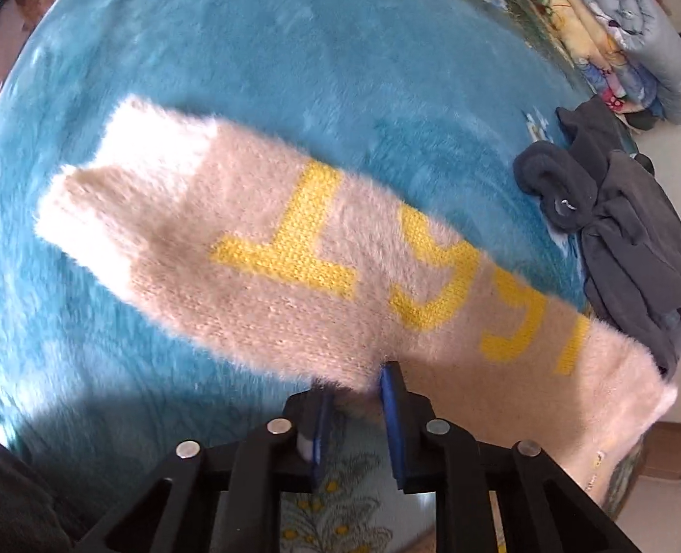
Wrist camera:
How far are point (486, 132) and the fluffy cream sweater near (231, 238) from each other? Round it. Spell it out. Nine inches.
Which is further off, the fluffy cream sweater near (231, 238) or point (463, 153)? Point (463, 153).
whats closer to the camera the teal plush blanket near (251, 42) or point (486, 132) The teal plush blanket near (251, 42).
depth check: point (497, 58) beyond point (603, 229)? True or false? True.
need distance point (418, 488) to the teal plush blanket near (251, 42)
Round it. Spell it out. Nine inches.
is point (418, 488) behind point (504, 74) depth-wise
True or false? False.
